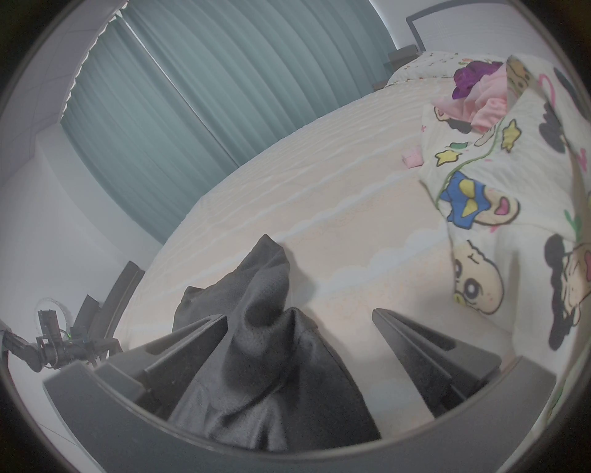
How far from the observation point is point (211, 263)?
228 millimetres

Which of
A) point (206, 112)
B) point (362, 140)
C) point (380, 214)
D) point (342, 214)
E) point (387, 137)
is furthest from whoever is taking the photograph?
point (206, 112)

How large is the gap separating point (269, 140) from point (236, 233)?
3.998 ft

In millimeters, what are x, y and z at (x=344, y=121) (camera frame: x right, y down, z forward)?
(154, -361, 424)

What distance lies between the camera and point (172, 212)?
1.647 m

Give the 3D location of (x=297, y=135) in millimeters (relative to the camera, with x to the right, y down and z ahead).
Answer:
(7, -464, 665)

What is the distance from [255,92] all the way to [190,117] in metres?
0.599

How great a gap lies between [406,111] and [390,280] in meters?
0.383

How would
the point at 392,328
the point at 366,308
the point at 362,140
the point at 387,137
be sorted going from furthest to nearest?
the point at 362,140 > the point at 387,137 > the point at 366,308 > the point at 392,328

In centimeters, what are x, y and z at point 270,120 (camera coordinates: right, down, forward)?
(-19.7, -90.6, 107.0)

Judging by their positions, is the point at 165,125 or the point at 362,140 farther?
the point at 165,125

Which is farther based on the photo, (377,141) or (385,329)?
(377,141)

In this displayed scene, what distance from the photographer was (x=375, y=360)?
0.206ft

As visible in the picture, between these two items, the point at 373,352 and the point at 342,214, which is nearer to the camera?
the point at 373,352

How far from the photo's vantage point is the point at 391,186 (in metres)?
0.137

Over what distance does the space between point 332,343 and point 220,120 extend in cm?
152.1

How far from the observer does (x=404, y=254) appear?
0.092 meters

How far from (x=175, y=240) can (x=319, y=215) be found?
68.7cm

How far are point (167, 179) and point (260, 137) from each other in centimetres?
111.4

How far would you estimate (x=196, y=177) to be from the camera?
137.9cm

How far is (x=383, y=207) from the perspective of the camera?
127 millimetres

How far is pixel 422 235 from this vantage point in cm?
9.2

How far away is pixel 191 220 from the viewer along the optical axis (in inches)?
25.92
